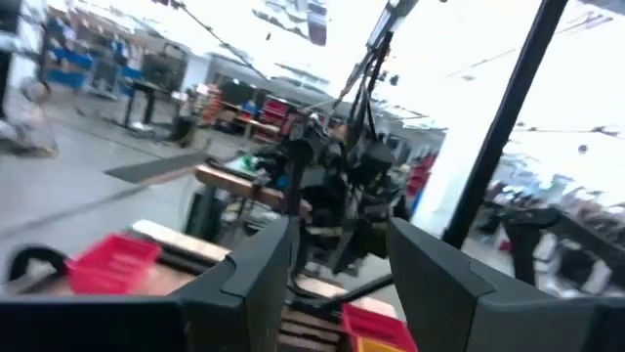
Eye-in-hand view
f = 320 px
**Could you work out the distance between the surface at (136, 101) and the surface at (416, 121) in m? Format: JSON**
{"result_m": 4.57}

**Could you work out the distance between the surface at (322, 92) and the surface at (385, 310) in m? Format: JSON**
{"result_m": 4.66}

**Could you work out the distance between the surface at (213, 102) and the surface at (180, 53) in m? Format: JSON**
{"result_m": 0.93}

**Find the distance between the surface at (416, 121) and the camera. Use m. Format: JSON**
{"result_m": 4.66}

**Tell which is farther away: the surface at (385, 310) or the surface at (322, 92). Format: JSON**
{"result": "surface at (322, 92)"}

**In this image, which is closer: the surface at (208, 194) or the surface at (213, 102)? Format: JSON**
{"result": "surface at (208, 194)"}

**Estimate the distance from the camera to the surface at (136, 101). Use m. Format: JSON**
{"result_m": 5.28}

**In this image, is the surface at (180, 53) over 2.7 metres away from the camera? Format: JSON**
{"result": true}

